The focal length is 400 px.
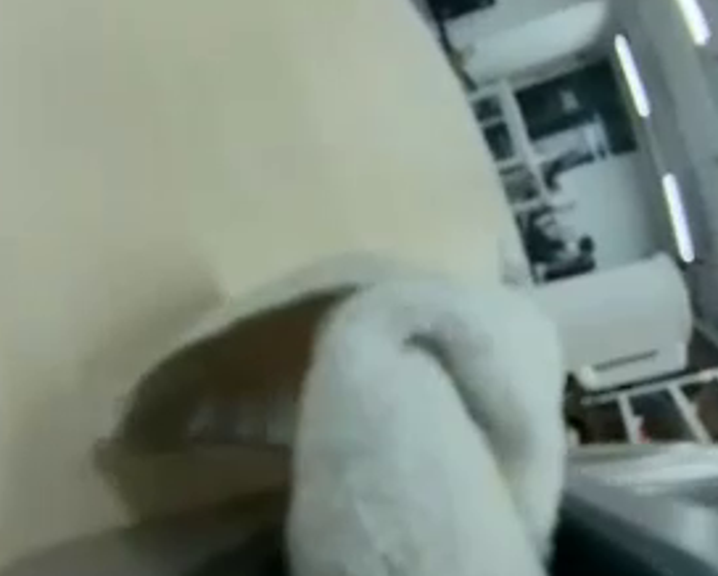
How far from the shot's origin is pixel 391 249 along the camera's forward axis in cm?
29.2

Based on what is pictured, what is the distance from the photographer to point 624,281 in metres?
0.468

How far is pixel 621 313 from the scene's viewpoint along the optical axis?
1.517ft

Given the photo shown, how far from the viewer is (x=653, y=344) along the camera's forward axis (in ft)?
1.507

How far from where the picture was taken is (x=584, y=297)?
19.42 inches

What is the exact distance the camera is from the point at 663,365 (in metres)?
0.503

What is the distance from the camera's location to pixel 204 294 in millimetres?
150

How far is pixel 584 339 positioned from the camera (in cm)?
49.2

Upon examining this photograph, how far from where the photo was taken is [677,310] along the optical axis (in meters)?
0.422
